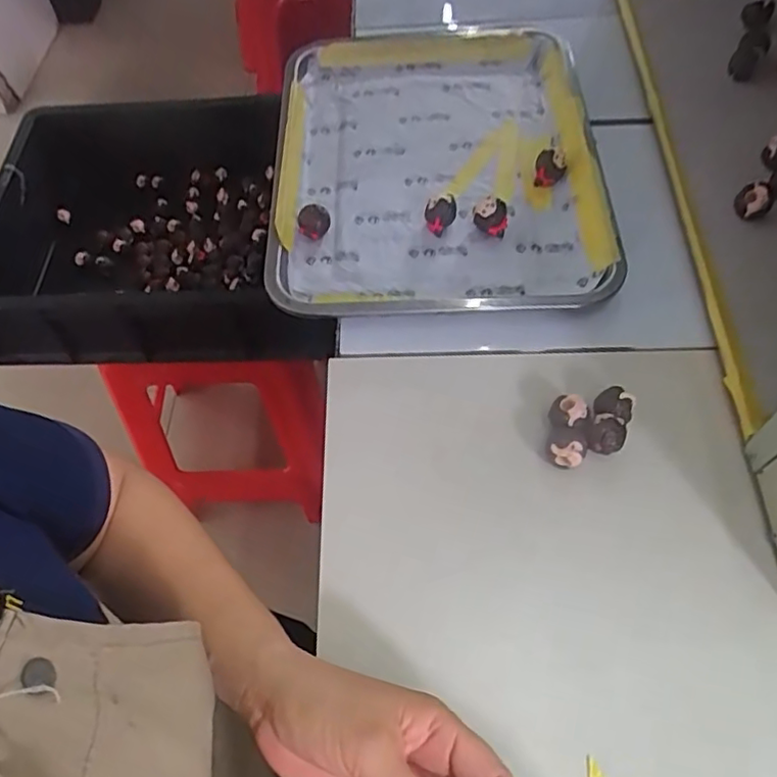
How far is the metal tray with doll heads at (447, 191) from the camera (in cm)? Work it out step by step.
Edges: (265, 260), (626, 260)
True span ~ 31.0 cm
Apparent span = 626 - 265 = 361 px
Focal length ~ 620 px
Distance = focal length * true span / apparent span = 620 * 31.0 / 361 = 53.2 cm
